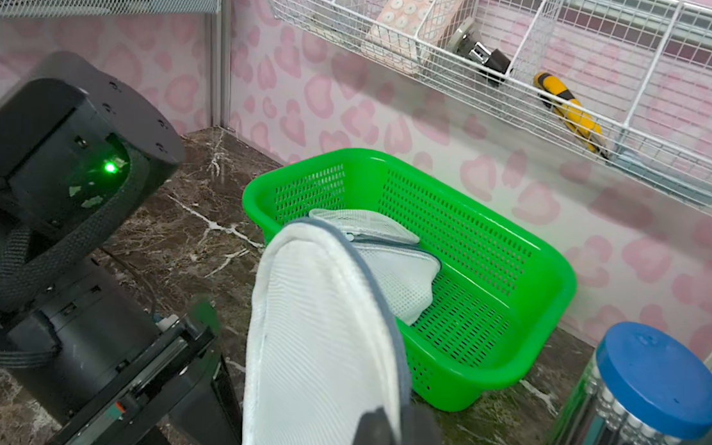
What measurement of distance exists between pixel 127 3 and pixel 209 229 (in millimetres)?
306

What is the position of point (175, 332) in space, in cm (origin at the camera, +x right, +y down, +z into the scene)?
(-9.1, 5.1, 23.0)

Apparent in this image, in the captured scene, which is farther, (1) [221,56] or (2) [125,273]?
(1) [221,56]

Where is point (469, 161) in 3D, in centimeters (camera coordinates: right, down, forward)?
(16.8, -8.6, 61.8)

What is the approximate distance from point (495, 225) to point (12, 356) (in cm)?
50.5

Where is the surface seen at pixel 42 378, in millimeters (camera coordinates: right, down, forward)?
(-146, 67, 218)

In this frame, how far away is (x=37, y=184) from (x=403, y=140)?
1.760ft

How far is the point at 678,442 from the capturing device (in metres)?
0.235

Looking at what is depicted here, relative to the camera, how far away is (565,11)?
46.3cm

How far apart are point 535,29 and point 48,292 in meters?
0.489

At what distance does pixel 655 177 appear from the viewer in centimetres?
36.3

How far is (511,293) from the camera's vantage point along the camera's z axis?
1.881ft

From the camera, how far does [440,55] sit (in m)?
0.424

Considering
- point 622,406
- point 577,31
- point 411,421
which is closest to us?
point 411,421

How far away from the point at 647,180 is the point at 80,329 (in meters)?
0.432

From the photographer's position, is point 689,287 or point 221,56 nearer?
point 689,287

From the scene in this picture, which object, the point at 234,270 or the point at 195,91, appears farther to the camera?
the point at 195,91

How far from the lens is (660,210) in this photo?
495mm

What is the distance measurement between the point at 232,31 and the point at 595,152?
69.3 cm

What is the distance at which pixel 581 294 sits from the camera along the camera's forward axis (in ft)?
1.903

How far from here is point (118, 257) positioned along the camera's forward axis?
552 mm

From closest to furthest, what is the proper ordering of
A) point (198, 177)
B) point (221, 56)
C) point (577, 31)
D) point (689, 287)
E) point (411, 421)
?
1. point (411, 421)
2. point (577, 31)
3. point (689, 287)
4. point (198, 177)
5. point (221, 56)

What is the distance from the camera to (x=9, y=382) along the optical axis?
1.352 feet
